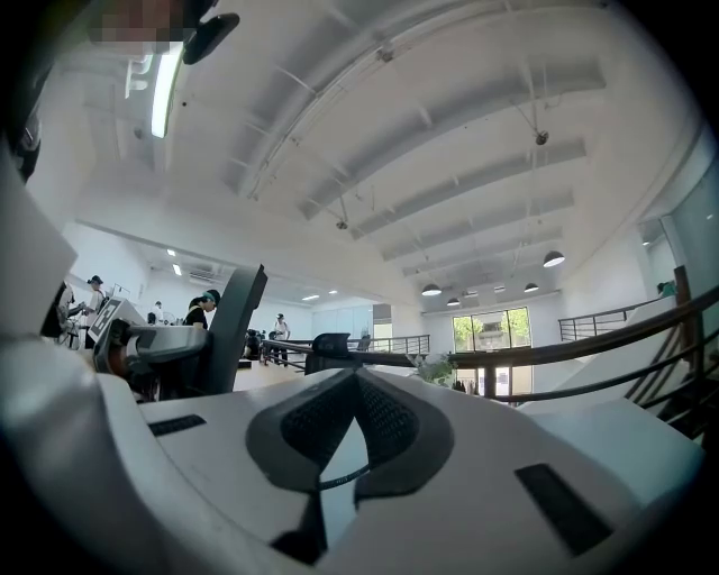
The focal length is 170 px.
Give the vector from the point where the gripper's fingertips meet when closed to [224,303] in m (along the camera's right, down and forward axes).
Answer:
(-0.135, -0.033, 0.046)

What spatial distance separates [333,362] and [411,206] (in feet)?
11.409

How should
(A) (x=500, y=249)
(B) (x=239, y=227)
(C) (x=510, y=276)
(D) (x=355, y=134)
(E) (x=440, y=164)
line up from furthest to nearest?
(C) (x=510, y=276) → (A) (x=500, y=249) → (B) (x=239, y=227) → (E) (x=440, y=164) → (D) (x=355, y=134)

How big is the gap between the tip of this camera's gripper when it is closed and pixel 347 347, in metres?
1.016

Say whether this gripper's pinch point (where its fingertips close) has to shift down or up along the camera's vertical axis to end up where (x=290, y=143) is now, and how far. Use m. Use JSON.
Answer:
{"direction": "up", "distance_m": 2.002}

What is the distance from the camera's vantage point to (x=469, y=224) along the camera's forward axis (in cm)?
370.9

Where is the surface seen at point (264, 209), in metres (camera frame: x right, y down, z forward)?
(-1.919, -1.551, 3.058)

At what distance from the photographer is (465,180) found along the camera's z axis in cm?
257.7

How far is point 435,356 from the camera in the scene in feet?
2.143

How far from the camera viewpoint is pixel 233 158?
192.9cm

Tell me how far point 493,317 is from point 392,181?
6180 millimetres

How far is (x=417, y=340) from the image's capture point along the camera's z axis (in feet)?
19.842

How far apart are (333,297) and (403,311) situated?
2.643 metres

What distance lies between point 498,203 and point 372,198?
2808mm

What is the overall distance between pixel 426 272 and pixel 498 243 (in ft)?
8.057

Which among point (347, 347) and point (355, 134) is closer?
point (347, 347)

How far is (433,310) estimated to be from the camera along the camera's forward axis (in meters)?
6.530

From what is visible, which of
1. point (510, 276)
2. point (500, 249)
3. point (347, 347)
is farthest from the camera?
point (510, 276)

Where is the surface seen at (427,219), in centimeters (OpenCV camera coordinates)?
(165.5, -156.8, 375.0)

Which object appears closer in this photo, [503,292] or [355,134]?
[355,134]

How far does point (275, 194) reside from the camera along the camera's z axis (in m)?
2.880

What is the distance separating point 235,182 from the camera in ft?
7.941

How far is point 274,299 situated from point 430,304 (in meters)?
5.896

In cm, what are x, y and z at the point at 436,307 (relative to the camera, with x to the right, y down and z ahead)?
(317.2, 90.1, 649.9)

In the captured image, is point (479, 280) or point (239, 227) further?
point (479, 280)

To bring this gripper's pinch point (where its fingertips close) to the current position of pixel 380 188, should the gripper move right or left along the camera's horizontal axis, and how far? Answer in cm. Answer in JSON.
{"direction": "right", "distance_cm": 42.5}

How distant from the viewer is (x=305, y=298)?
575.6cm
